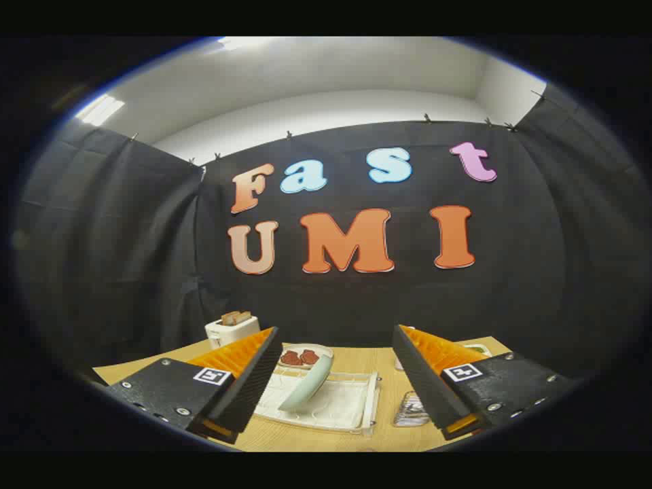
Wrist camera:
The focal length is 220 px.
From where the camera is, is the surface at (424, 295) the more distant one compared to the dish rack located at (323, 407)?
yes
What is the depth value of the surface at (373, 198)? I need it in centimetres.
approx. 87.9 centimetres
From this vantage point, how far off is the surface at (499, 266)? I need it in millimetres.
approx. 692 millimetres
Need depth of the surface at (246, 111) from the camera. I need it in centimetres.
approx. 131.6 centimetres
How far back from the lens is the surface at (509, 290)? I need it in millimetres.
approx. 663 millimetres
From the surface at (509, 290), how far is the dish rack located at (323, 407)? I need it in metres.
approx. 0.840 metres
